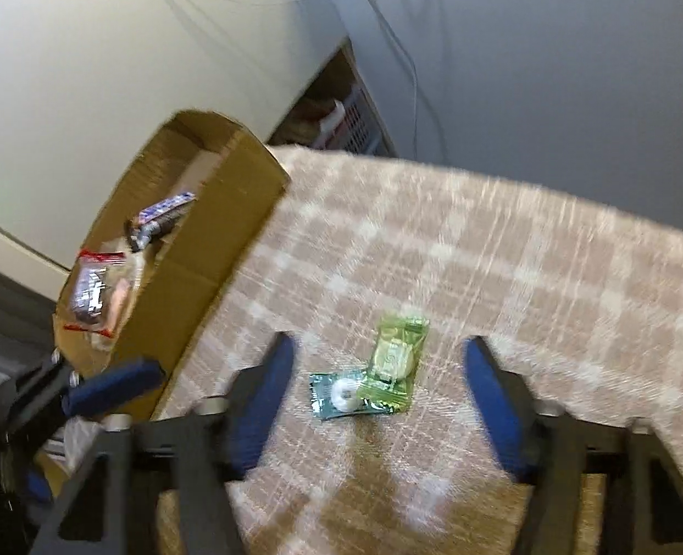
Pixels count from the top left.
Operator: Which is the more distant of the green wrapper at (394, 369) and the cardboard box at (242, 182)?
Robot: the cardboard box
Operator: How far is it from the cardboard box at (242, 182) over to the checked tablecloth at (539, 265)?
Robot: about 189 mm
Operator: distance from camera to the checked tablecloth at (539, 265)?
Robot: about 152 mm
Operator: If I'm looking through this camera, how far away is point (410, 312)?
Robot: about 176 mm
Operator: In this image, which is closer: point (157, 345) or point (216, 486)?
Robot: point (216, 486)
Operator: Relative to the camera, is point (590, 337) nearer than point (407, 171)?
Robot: yep
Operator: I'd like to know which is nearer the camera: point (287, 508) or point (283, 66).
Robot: point (287, 508)
